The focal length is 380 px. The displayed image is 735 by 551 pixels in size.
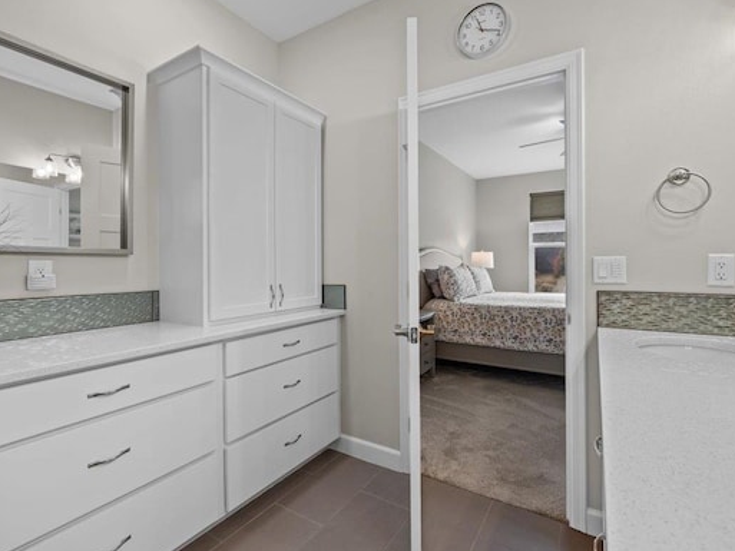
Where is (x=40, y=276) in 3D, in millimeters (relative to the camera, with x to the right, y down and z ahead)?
(-1360, 5, 1532)

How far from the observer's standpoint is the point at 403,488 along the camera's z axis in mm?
2111

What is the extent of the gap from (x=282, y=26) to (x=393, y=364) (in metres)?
2.38

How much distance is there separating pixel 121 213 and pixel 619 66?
241cm

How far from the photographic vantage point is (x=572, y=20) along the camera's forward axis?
1.78 meters

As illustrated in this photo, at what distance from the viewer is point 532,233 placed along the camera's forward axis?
6665 millimetres

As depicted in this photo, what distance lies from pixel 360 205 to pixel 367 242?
0.25 m

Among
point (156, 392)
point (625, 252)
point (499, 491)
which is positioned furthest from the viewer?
point (499, 491)

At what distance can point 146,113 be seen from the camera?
1937 millimetres

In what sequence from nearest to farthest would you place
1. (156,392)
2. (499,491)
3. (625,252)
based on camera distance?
(156,392) < (625,252) < (499,491)

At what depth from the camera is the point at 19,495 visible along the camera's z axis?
1085 millimetres

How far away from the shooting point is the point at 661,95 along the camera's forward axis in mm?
1620

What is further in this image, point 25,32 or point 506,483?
point 506,483

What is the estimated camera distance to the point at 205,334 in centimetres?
165

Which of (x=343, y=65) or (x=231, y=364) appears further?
(x=343, y=65)

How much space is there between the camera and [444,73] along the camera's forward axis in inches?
83.6

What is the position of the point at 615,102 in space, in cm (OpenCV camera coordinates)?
(109, -76, 170)

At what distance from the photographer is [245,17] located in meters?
2.44

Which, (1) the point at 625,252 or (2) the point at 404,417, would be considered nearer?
(1) the point at 625,252

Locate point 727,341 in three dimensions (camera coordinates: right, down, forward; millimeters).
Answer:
(1323, 241, 1464)

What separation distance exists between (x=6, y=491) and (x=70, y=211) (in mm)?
1120

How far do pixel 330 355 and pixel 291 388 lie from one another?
0.38 m

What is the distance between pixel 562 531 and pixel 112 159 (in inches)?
108
